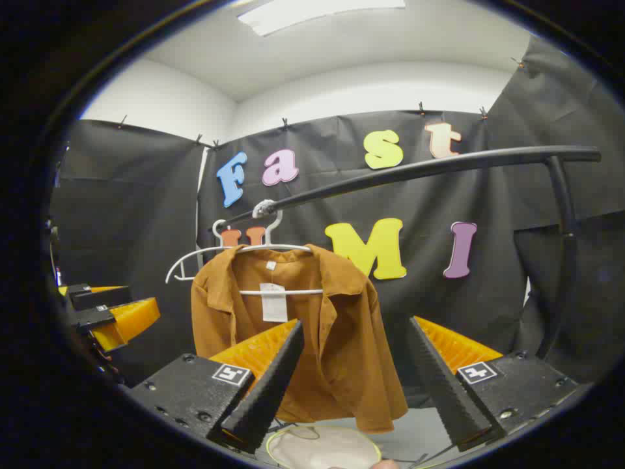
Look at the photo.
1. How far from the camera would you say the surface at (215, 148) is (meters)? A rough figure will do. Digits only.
0.94
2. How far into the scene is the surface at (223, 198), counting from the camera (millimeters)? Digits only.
953
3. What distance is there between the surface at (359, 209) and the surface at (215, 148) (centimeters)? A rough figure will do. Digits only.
95
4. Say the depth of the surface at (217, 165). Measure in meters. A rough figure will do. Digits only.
0.96
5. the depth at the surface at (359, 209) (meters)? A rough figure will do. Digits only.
0.85
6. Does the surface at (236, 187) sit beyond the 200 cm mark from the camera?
No
